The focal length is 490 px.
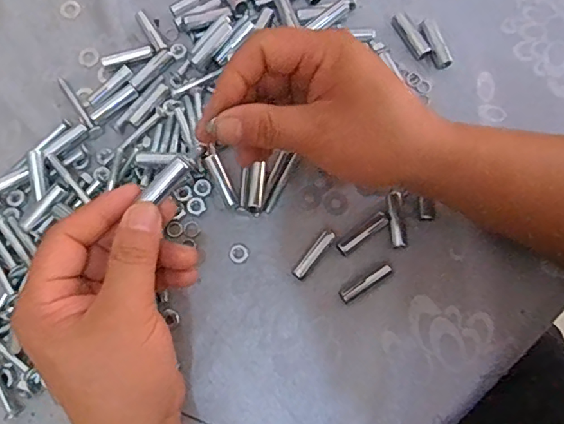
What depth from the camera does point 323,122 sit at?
261 mm

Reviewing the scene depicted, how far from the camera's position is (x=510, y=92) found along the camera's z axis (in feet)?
1.249

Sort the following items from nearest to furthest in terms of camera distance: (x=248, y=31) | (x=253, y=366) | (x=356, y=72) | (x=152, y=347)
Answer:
(x=152, y=347) → (x=356, y=72) → (x=253, y=366) → (x=248, y=31)

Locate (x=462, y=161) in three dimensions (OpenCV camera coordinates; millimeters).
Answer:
(99, -28, 275)

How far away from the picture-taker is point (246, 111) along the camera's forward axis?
0.265 meters

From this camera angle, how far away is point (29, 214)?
0.341m

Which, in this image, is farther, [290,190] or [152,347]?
[290,190]

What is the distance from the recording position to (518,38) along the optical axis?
0.395 m

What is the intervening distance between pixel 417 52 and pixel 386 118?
0.498 feet

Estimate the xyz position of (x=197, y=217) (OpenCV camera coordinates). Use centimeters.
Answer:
(-6.1, 0.4, 35.5)

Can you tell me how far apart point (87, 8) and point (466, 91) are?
0.306 meters

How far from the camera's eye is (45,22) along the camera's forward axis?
1.286 ft

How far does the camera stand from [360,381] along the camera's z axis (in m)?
0.331

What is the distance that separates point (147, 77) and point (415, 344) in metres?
0.275

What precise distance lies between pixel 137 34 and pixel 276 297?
0.231 metres

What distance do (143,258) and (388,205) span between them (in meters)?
0.180

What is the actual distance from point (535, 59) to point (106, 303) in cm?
35.9

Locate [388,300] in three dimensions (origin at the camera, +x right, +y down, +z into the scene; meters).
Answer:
(0.073, 0.061, 0.343)

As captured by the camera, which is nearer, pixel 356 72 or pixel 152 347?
pixel 152 347

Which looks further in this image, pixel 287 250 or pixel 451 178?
pixel 287 250

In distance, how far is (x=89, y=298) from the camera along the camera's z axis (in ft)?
0.808

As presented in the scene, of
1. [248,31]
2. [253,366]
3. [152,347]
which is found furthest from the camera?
[248,31]

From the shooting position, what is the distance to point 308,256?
0.341 m
